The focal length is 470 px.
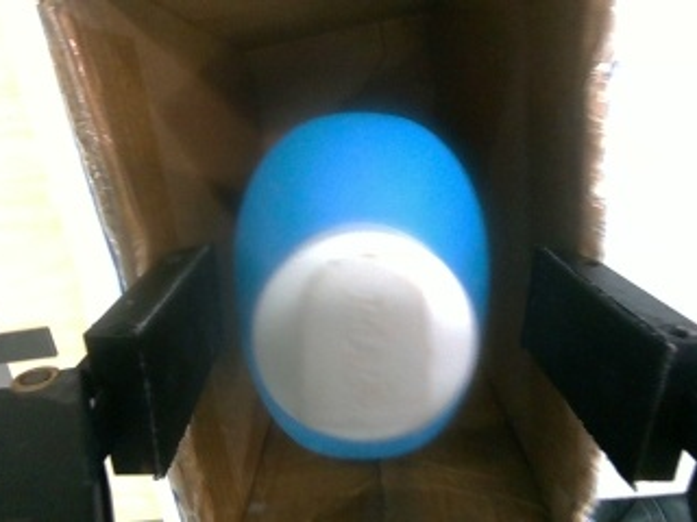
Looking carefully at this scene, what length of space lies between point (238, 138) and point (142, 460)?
14.5cm

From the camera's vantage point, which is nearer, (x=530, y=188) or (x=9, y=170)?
(x=530, y=188)

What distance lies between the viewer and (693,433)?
6.7 cm

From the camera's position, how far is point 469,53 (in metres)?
0.164

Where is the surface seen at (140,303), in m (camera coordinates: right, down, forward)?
(-0.033, 0.007, 0.074)

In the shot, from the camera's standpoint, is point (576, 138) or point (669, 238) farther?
point (669, 238)

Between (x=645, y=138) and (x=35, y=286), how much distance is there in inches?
14.22

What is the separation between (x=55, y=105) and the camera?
25.8 centimetres

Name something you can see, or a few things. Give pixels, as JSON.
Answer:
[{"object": "blue-and-white plastic cup", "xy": [362, 327]}]

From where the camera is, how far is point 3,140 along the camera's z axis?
0.268 metres

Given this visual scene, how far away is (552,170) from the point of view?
0.345ft

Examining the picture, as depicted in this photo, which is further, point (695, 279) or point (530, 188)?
point (695, 279)

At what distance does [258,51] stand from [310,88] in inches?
1.21

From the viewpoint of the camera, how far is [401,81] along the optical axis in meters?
0.233

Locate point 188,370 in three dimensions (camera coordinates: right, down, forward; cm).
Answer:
(-2.9, 2.0, 8.4)

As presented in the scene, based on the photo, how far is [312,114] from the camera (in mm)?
237

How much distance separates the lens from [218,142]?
164 mm

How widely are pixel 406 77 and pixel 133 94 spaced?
157mm
